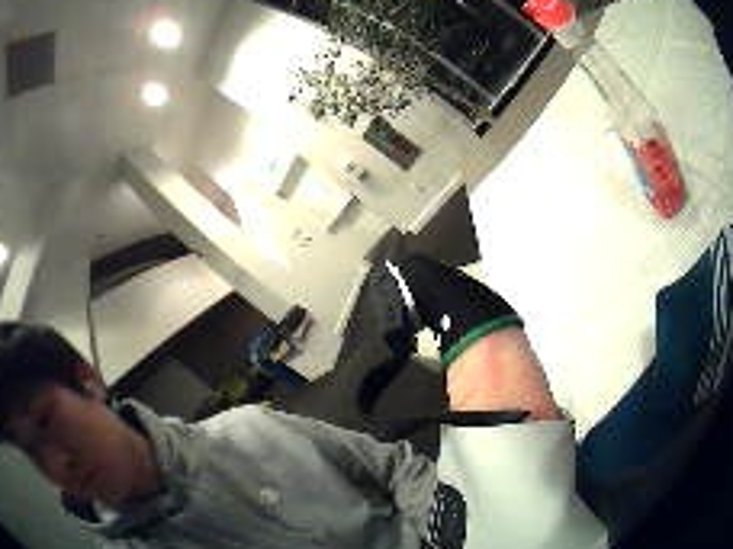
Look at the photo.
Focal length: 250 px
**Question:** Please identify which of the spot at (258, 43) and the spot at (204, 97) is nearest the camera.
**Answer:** The spot at (258, 43) is closer to the camera.

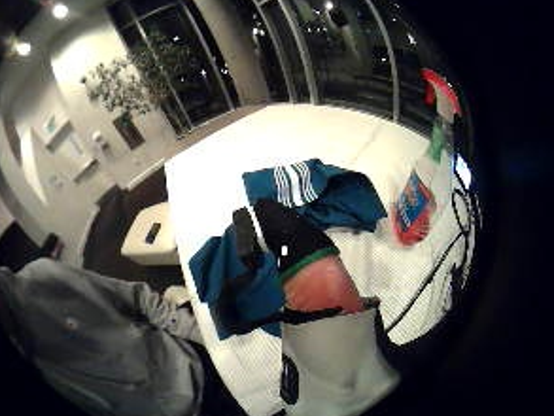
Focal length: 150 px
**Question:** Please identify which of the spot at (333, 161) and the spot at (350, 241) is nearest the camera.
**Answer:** The spot at (350, 241) is closer to the camera.

